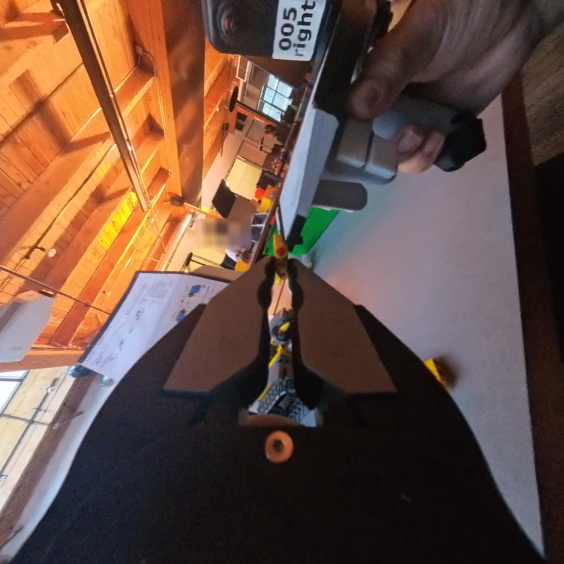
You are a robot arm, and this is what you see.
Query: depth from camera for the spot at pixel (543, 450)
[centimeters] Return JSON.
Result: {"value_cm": 10.8}
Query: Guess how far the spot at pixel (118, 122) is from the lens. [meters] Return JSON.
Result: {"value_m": 3.272}
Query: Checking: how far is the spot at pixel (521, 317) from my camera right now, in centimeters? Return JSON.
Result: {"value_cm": 13.5}
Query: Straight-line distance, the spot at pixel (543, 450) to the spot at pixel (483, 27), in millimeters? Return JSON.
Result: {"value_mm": 212}
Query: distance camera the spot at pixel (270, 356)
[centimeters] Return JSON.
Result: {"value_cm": 35.4}
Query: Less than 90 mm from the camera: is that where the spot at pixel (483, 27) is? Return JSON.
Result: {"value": false}
